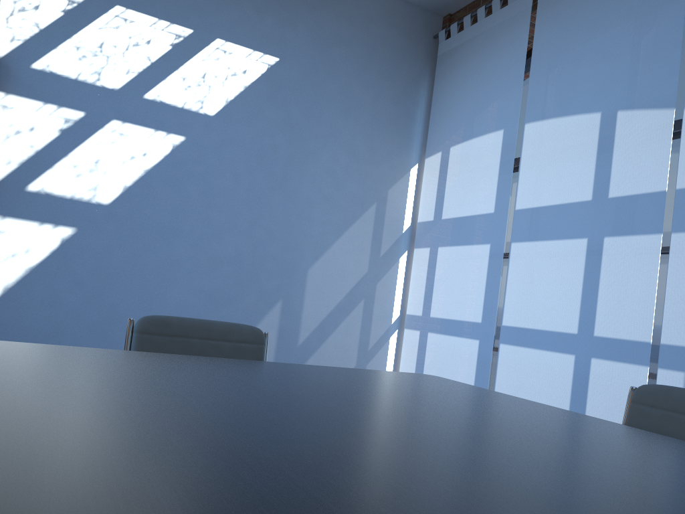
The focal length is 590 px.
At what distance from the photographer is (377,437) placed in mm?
1058

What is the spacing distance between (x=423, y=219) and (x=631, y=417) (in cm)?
374

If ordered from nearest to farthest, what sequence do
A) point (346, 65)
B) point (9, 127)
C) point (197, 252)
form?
1. point (9, 127)
2. point (197, 252)
3. point (346, 65)

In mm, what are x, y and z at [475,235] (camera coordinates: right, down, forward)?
(1079, -369, 4816)

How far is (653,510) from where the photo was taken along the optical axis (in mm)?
809

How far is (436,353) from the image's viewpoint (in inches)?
199

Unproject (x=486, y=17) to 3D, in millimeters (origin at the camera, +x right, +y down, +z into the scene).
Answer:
(1234, -2251, 5076)

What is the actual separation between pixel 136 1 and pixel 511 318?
369 cm

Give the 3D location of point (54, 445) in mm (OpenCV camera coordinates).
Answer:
(-366, 209, 754)

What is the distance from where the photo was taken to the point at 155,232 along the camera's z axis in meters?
4.59

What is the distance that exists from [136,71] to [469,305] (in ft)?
10.4

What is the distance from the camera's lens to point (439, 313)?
5.09m

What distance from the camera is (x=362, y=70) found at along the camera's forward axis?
541 centimetres

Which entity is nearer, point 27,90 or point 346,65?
point 27,90

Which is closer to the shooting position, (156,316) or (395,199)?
(156,316)

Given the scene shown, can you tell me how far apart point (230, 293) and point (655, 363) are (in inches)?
125

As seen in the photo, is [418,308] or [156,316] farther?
[418,308]

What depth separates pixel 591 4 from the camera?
4.06 metres

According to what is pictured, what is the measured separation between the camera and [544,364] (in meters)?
4.00

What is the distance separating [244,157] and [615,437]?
404 centimetres

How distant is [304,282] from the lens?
517 centimetres

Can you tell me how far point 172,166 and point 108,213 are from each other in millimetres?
615

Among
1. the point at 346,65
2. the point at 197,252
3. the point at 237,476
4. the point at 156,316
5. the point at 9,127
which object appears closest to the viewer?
the point at 237,476
